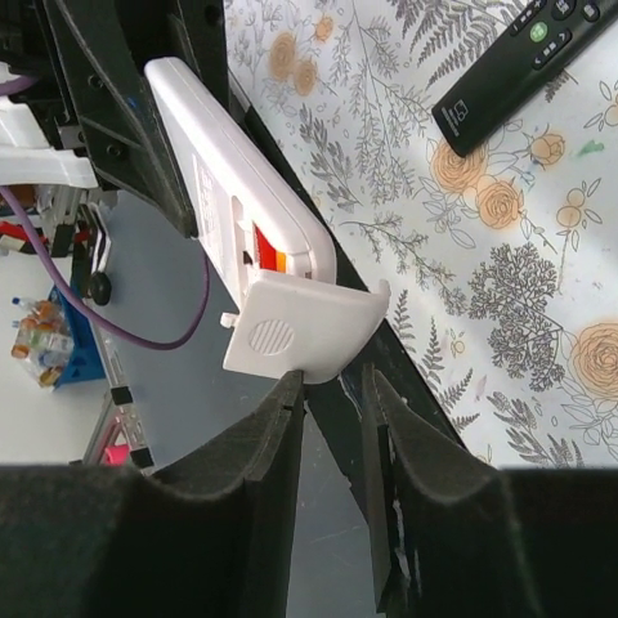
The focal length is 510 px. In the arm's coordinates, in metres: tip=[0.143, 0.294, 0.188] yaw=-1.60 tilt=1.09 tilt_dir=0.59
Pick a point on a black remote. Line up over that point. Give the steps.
Black remote: at (552, 31)
Where the gripper would land: (333, 379)
Offset right in the picture ≈ -0.012 m (measured in the arm's xy plane; from this camera angle, the point appears right of the landing spot)
Offset up in the picture ≈ 0.155 m
Picture right, in the arm's axes = (cos(yaw), sin(yaw)) = (cos(-1.60), sin(-1.60)) = (-0.029, -1.000)
Picture up, in the arm's axes = (-sin(yaw), cos(yaw)) = (1.000, -0.029)
Move = offset right * picture right + offset up * picture up = -0.012 * (-0.029, -1.000) + 0.155 * (1.000, -0.029) = (0.155, 0.008) m
Goal = tip + move = (0.143, 0.294) + (0.155, 0.008) = (0.298, 0.302) m
Distance to move = sqrt(0.155^2 + 0.008^2) = 0.155 m
Lined up before moving (within 0.02 m)? 0.155 >= 0.02, so no
